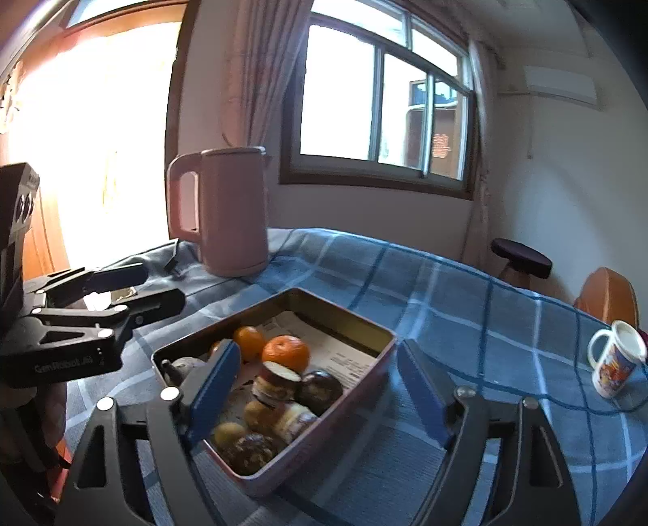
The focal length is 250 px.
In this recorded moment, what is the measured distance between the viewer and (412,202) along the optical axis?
1.612 meters

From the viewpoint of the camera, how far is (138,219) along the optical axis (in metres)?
0.949

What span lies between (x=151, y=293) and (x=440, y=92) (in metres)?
2.322

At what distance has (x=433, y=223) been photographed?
5.959 feet

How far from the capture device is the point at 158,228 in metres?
1.013

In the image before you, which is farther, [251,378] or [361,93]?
[361,93]

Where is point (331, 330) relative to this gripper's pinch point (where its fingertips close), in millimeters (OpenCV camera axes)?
(18, 30, 176)

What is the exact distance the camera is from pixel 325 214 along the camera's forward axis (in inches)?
52.64

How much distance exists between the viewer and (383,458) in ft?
0.510

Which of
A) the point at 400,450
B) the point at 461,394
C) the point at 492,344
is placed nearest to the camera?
the point at 461,394

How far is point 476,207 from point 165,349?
8.379 feet

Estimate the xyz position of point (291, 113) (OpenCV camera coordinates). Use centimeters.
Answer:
(-12.0, -79.2, 100.6)

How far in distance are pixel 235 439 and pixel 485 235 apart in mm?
2557

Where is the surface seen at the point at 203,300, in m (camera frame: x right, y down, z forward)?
(-0.170, 0.036, 0.345)

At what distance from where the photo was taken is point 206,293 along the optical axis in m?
0.361

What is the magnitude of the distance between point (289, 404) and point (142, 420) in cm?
13.3

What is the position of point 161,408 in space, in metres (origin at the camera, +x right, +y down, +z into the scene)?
(-0.052, 0.044, 0.062)

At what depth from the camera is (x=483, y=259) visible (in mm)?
2069

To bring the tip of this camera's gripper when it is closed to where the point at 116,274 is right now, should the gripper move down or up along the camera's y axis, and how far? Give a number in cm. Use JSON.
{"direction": "up", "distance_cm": 3.8}

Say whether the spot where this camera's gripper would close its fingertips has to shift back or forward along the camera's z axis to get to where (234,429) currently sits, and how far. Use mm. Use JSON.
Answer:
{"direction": "forward", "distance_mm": 28}

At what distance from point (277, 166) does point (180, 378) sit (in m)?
1.123

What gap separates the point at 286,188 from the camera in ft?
3.855

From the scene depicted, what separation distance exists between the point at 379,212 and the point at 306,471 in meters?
1.528

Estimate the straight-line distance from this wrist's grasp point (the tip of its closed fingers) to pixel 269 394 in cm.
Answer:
8.6

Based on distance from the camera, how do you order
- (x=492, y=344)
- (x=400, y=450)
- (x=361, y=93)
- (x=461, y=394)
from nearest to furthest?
(x=461, y=394) → (x=400, y=450) → (x=492, y=344) → (x=361, y=93)

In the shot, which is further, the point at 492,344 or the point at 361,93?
the point at 361,93
